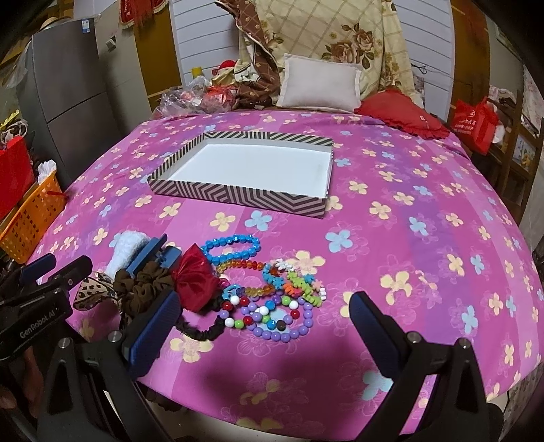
viewer distance to the red cushion seen at 401,111: 57 cm
measured depth of pixel 125,197: 39 cm
further back: the brown scrunchie seen at 142,285 or the striped box seen at 237,195: the striped box
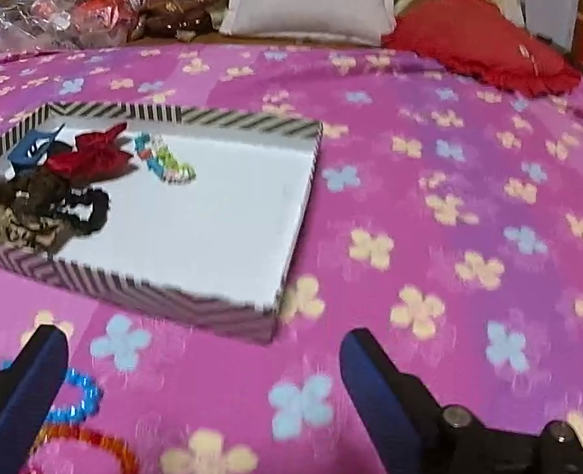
viewer distance to the striped tray seen at 112,282: 22 cm
measured depth of pixel 130,73: 57 cm
further back: pixel 353,164 or pixel 164,280: pixel 353,164
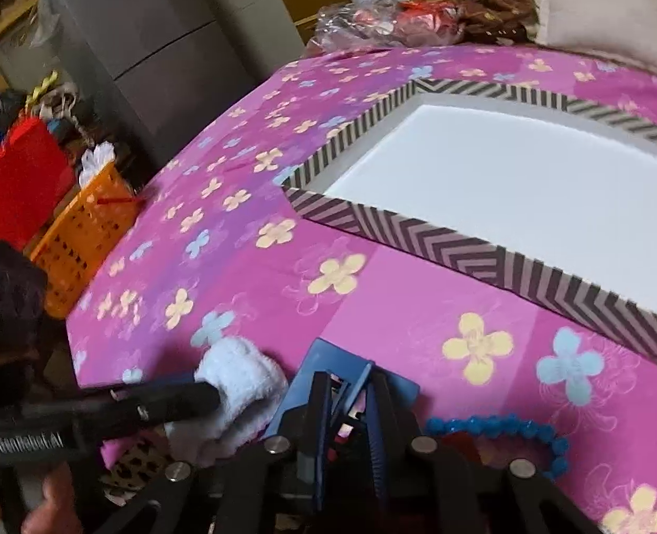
viewer distance to the orange basket seen at 86,235: 43 cm
measured depth of the striped tray seen at 442,246: 17 cm
further back: pixel 429,400 or pixel 133,427: pixel 429,400
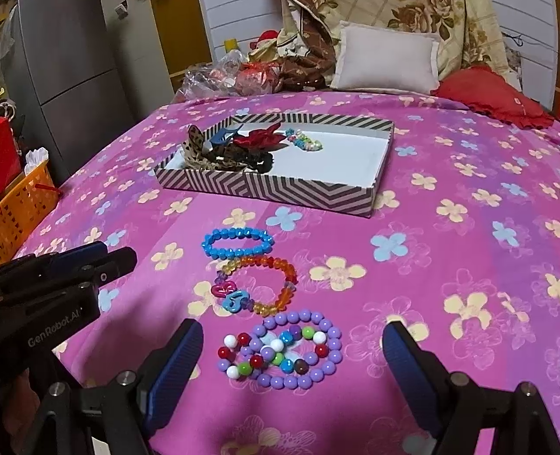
viewer distance to the striped tray seen at 268,186: 30 cm
measured depth of pixel 124,346: 19 cm
further back: pixel 317,453 or pixel 478,231: pixel 478,231
